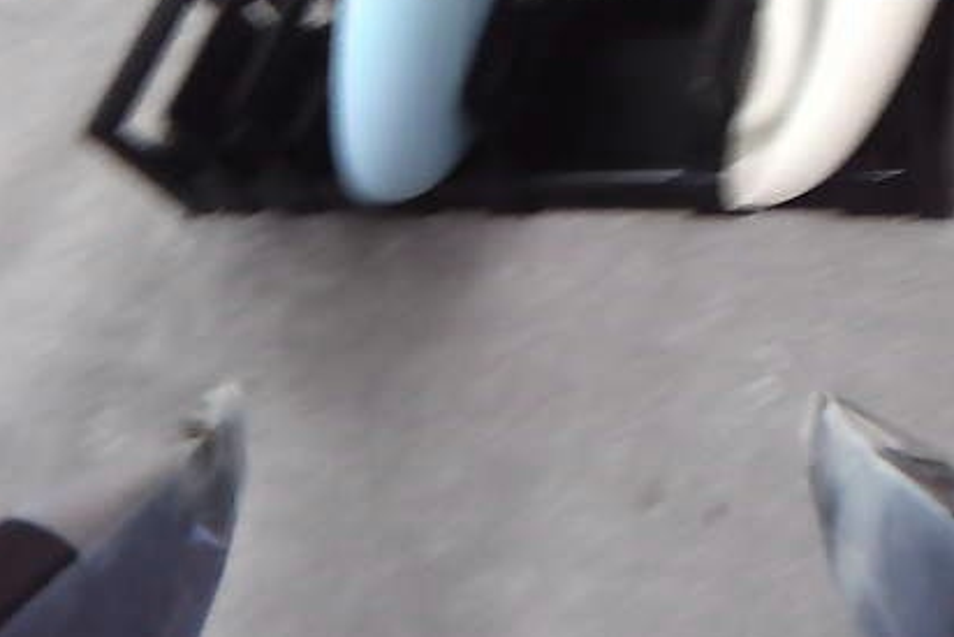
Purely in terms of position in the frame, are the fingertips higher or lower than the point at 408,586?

Higher.

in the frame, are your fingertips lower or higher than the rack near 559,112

Lower.

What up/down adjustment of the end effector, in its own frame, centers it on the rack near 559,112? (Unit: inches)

Down: 2.1 inches.

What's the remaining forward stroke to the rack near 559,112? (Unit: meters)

0.348 meters.

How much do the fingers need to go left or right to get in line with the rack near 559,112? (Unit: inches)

Right: 0.6 inches.

